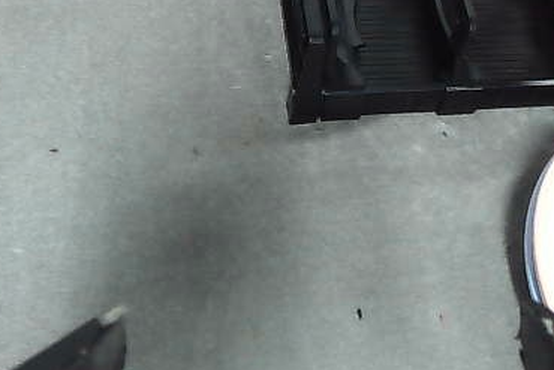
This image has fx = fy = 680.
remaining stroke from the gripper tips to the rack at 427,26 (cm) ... 32.3
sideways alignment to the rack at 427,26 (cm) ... right by 6.3
